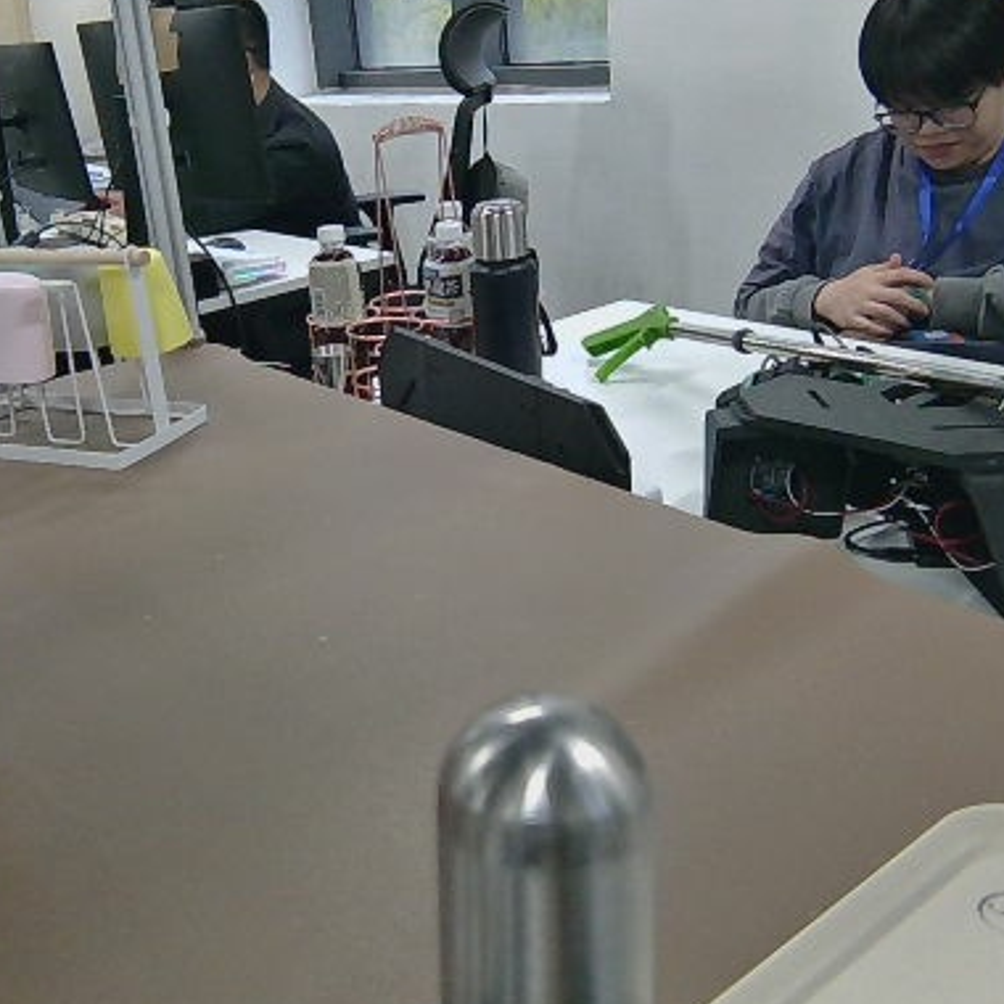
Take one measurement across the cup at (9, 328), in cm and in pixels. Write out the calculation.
Real size ≈ 9.5 cm
Edges: (9, 273), (9, 384)
Size in pixels = 384 - 273 = 111 px
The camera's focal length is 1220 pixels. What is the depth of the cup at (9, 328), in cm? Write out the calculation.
Depth = focal length · real size / size in pixels = 1220 · 9.5 / 111 = 104.4 cm
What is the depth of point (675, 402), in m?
1.373
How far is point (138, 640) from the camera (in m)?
0.748
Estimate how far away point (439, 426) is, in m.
1.154
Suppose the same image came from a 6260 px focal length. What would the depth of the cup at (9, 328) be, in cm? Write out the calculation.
Depth = focal length · real size / size in pixels = 6260 · 9.5 / 111 = 535.8 cm
